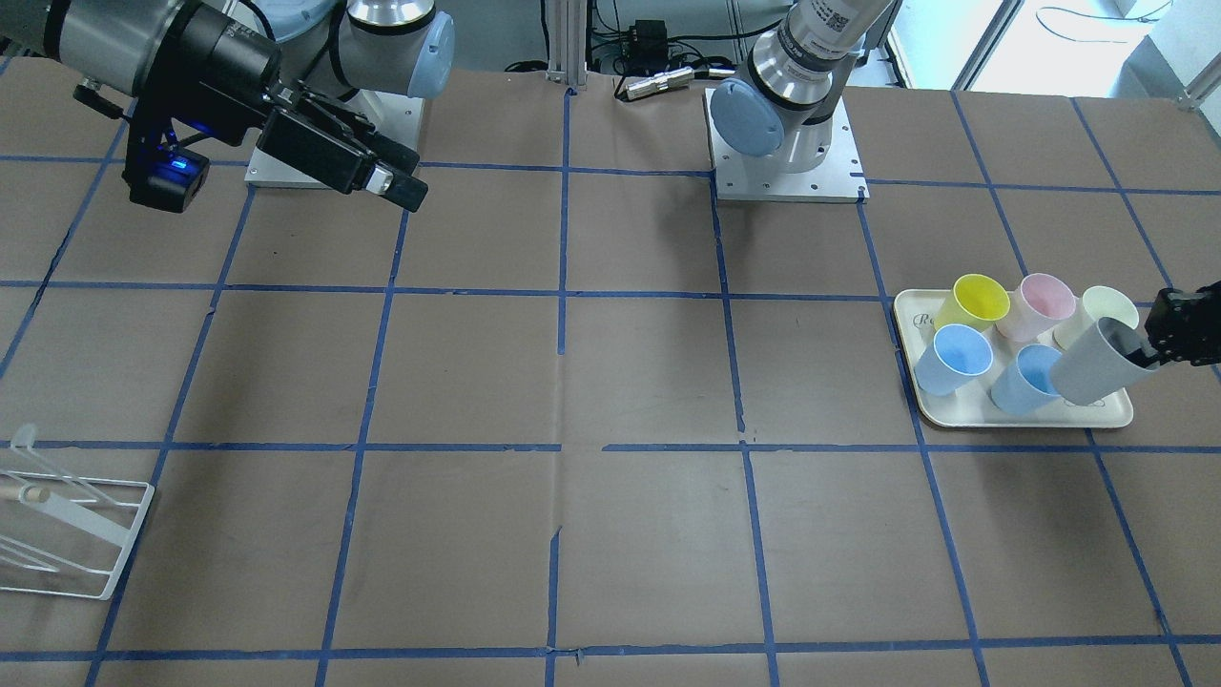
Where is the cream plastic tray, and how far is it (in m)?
(980, 350), 0.868 m
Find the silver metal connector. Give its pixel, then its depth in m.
(663, 80), 1.184 m
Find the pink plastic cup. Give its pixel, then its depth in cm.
(1024, 320), 91.1 cm
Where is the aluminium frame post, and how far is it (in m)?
(568, 64), 1.160 m
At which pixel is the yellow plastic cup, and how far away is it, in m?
(976, 301), 0.944 m
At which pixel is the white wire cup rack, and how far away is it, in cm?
(61, 533), 76.9 cm
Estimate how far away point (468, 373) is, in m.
0.900
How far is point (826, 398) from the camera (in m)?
0.905
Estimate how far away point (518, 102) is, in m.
1.162
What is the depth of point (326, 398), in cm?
87.0
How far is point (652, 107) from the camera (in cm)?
116.0
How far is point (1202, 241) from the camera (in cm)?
108.1
